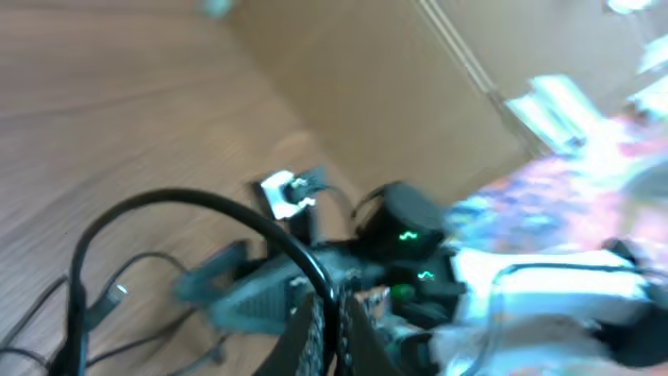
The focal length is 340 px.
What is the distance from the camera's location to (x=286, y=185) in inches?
11.55

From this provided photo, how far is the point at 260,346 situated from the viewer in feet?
1.548

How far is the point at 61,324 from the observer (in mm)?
317

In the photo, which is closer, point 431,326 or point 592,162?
point 431,326

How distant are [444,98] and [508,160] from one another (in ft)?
0.799

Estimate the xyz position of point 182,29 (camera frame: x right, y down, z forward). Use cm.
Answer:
(-33.3, -34.6, 73.4)

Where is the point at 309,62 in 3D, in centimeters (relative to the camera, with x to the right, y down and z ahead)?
(-6.7, -33.4, 89.5)

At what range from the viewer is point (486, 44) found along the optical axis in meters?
0.798

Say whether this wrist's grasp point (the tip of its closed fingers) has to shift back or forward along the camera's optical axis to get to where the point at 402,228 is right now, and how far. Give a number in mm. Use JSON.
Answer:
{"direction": "forward", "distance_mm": 202}

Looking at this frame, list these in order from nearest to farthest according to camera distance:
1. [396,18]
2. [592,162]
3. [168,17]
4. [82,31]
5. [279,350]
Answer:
[279,350] < [82,31] < [168,17] < [396,18] < [592,162]

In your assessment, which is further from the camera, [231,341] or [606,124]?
[606,124]

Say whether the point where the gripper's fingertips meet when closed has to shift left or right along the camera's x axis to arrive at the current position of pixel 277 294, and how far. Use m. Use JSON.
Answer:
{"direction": "left", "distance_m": 0.041}

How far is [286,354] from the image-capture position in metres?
0.061

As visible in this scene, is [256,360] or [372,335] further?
[256,360]

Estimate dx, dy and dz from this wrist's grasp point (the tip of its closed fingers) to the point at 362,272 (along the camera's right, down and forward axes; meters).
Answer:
(0.028, 0.046, 0.231)

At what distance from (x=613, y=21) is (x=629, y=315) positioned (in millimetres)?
692

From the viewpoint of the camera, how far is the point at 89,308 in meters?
0.341

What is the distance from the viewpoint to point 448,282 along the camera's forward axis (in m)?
0.349

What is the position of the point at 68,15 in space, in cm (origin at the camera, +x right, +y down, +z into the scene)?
(-41.1, -26.7, 51.8)

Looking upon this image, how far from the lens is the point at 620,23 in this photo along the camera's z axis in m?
0.730

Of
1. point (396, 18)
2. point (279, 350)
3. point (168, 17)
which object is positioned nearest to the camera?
point (279, 350)

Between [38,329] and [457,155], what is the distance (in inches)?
35.01

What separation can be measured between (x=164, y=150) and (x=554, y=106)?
2.857ft

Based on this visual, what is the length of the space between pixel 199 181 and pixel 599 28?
0.893 metres

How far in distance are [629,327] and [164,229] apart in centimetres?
55.8

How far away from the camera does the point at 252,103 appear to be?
31.27 inches

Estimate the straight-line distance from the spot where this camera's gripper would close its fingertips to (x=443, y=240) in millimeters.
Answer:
254
